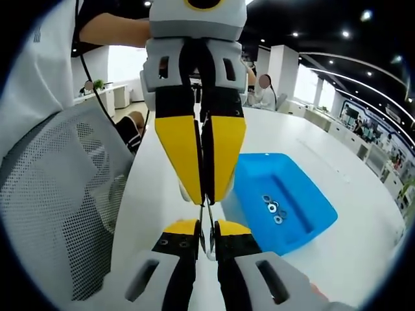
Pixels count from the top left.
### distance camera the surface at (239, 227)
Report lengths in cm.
about 8.8 centimeters

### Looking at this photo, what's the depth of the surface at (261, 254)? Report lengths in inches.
about 2.1 inches

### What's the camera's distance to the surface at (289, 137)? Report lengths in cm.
about 48.2 centimeters

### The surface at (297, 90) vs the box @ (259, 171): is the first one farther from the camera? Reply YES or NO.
YES

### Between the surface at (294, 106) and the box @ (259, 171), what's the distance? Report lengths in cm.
about 360.2 centimeters

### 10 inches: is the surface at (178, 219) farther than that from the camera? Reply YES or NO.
NO

